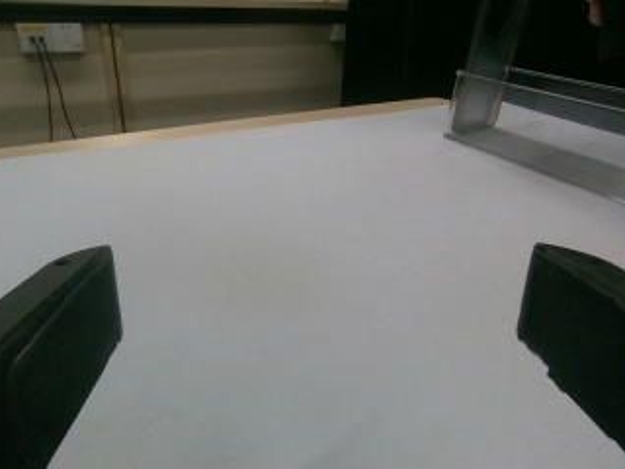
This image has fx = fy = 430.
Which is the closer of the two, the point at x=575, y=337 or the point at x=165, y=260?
point at x=575, y=337
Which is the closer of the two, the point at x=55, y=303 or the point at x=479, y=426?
point at x=55, y=303
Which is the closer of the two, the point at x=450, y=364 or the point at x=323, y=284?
point at x=450, y=364
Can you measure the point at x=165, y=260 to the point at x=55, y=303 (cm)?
19.6
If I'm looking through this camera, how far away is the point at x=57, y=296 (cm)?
6.6
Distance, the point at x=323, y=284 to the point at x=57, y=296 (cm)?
19.2
